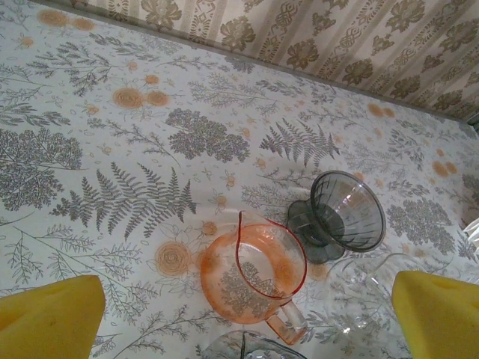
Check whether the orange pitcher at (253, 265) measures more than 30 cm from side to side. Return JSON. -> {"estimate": false}
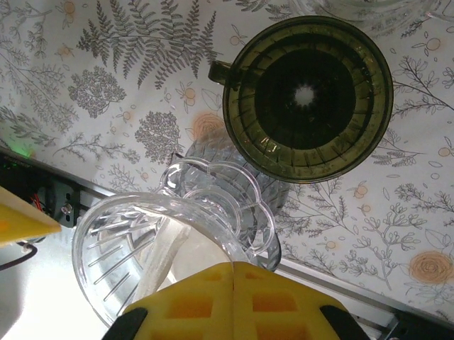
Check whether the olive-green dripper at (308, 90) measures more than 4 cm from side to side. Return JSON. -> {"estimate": true}
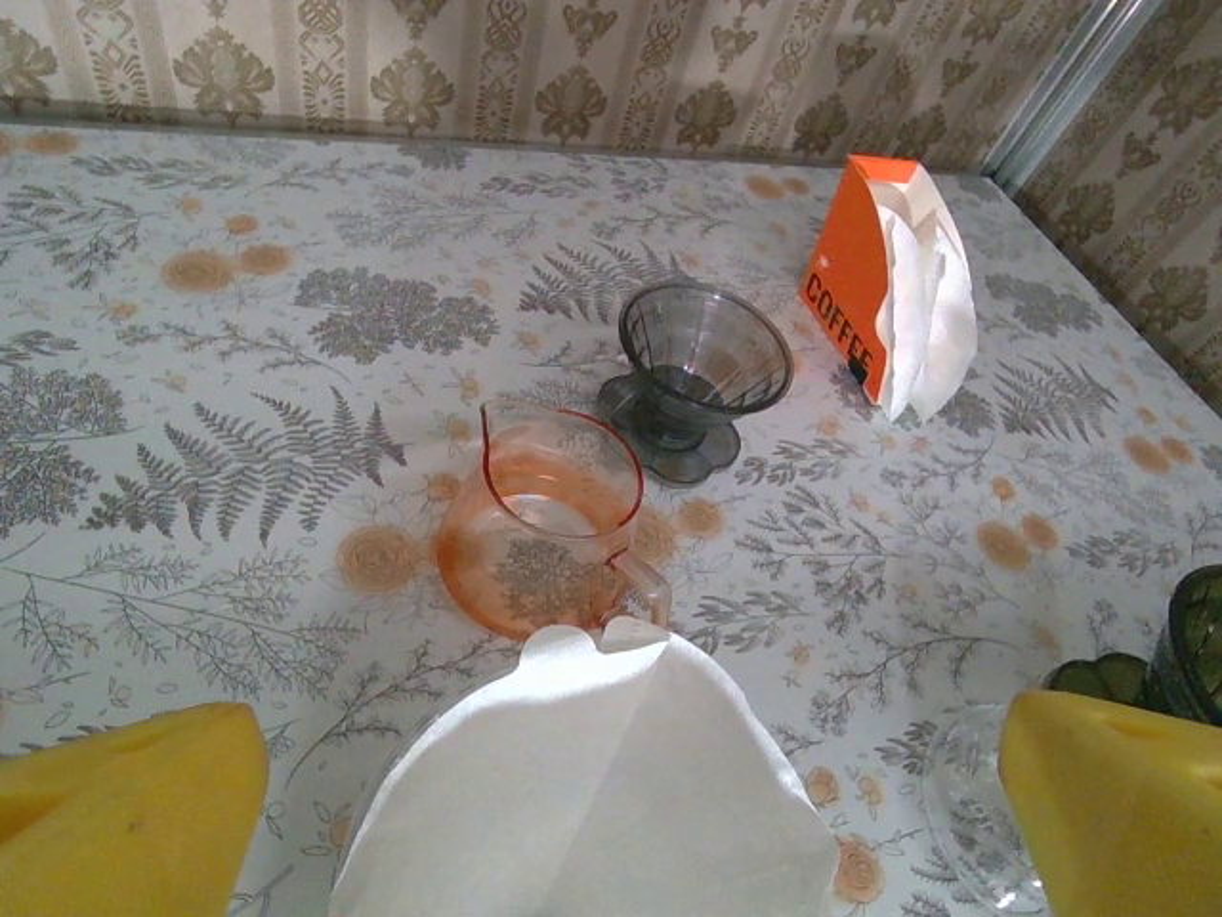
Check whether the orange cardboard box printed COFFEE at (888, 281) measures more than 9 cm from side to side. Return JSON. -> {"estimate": true}
